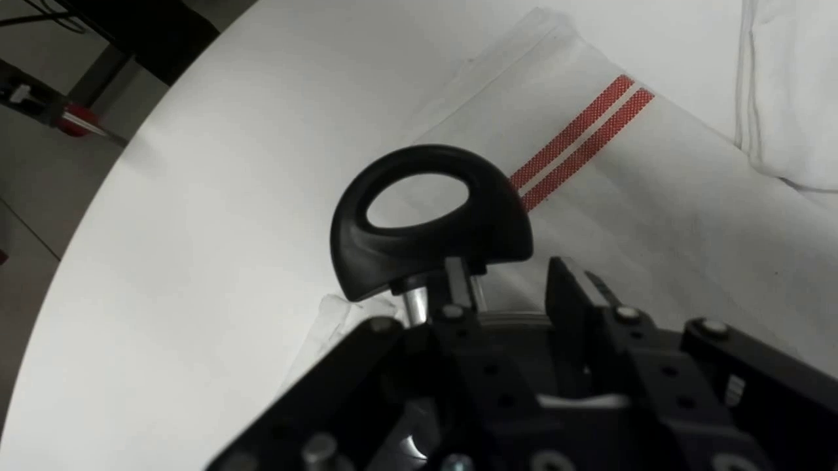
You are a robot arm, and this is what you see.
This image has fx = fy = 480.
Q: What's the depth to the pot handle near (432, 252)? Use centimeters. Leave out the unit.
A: 18.8
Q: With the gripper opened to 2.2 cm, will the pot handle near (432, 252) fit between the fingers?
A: No.
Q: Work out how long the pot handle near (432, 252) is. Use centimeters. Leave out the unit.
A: 7.9
